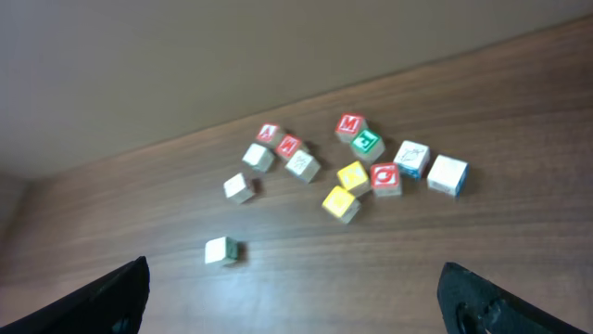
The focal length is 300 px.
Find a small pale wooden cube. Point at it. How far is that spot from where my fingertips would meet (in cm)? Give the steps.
Where the fingertips would meet: pixel (293, 276), depth ≈ 9.5 cm
Small pale wooden cube: pixel (303, 166), depth ≈ 40.6 cm
Ahead = object depth - fingertip depth = 40.6 - 9.5 = 31.1 cm
Right of the fingertips ≈ 1.3 cm
Down from the fingertips ≈ -3.4 cm
Distance = √(ahead² + right² + down²) = √(31.1² + 1.3² + (-3.4)²) = 31.3 cm
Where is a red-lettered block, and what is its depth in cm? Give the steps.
Position in the image: (385, 182)
Opposite edges: (384, 163), (387, 194)
Span in pixels = √((387 - 384)² + (194 - 163)²) = 31 px
Physical span ≈ 3.8 cm
Distance from the camera = focal length × physical span / span in pixels = 300 × 3.8 / 31 = 36.8 cm
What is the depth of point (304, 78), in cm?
46.2
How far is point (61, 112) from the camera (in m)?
0.55
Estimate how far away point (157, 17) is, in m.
0.37
